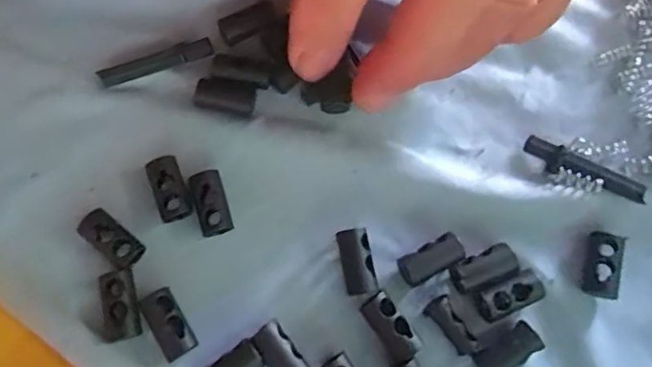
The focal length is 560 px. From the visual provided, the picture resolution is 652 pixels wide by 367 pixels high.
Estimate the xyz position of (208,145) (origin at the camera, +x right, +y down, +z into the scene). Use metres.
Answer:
(-0.035, -0.012, 0.169)

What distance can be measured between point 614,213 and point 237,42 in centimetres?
12.6

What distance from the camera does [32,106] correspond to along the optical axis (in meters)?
0.169

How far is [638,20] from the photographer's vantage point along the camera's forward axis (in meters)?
0.189

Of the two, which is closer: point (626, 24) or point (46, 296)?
point (46, 296)

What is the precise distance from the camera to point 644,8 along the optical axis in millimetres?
190

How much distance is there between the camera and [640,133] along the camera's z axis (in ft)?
0.599

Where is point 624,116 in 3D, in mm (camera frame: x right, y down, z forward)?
(96, -22, 185)

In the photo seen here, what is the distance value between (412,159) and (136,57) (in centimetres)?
9.3

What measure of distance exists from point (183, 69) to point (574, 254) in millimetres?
130

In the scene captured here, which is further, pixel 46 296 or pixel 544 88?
pixel 544 88

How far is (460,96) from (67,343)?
0.136 metres

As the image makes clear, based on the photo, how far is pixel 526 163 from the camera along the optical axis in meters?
0.179

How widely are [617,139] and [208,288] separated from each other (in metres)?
0.134

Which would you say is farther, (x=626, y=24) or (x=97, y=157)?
(x=626, y=24)

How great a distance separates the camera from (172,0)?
178 millimetres

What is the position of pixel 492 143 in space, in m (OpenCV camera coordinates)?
(0.052, -0.013, 0.179)

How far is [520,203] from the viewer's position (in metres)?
0.172

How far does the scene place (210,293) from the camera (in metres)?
0.163

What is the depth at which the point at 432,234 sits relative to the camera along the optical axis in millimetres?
170

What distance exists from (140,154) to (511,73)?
12.1 cm
